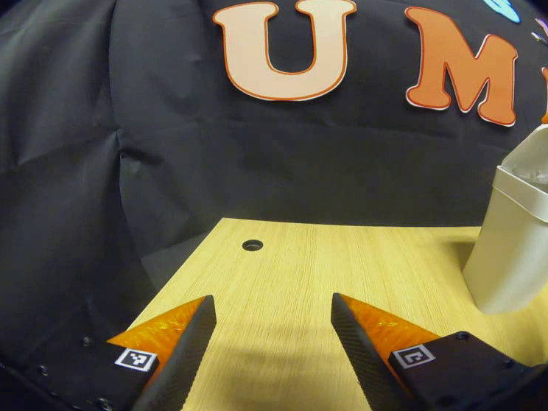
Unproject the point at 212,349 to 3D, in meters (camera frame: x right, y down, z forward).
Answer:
(-0.101, 0.276, 0.317)

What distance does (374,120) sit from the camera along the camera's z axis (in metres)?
0.496

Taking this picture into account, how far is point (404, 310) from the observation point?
1.184 feet

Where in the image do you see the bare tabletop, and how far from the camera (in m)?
(286,259), 0.553 m

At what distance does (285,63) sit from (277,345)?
0.659 m

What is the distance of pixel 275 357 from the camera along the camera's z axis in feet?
0.996

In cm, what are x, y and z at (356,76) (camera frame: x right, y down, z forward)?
(19.3, -33.7, 44.9)

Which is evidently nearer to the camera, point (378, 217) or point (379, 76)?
point (379, 76)

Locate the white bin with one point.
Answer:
[525,237]

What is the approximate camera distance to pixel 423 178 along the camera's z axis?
21.34 inches

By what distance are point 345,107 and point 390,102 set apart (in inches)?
4.57

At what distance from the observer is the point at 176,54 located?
454mm

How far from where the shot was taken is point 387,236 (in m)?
0.612

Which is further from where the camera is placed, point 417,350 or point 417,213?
point 417,213

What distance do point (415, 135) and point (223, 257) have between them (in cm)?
59.4

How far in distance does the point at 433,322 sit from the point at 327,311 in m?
0.215

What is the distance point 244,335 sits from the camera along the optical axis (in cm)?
34.8

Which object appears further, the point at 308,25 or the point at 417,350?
the point at 308,25

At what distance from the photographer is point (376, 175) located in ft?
1.871
